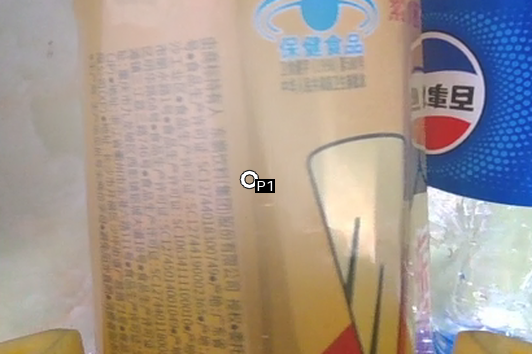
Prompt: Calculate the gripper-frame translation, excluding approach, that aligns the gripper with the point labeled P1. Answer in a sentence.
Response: The offset is 0.2 centimetres left and 3.6 centimetres up.

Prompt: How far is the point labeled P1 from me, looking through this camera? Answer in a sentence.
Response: It's 7.0 centimetres away.

